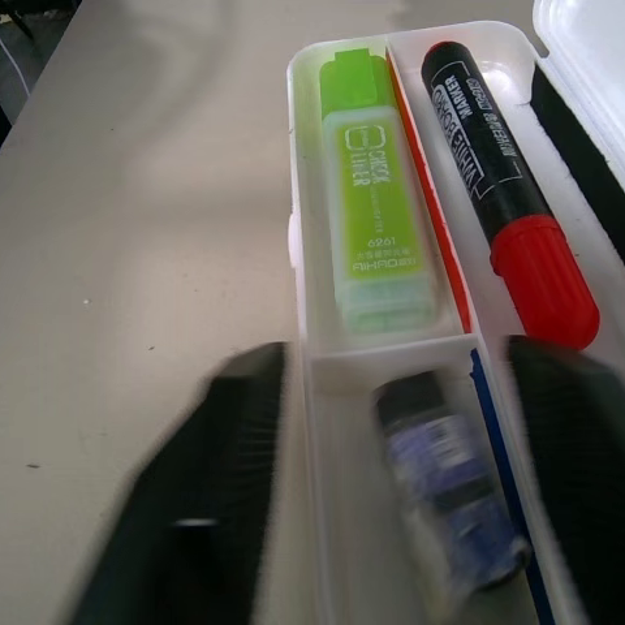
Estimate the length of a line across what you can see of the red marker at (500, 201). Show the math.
True size ≈ 1.7 cm
Opposite edges: (478, 213), (536, 184)
Size in the image = √((536 - 478)² + (213 - 184)²) = 65 px
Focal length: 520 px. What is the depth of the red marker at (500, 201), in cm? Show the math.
Distance = focal length · true size / size in the image = 520 · 1.7 / 65 = 13.6 cm
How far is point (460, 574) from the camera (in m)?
0.087
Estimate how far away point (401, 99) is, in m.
0.165
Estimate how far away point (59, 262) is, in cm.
16.5
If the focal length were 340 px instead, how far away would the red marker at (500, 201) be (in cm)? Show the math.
Distance = focal length · true size / size in the image = 340 · 1.7 / 65 = 8.9 cm
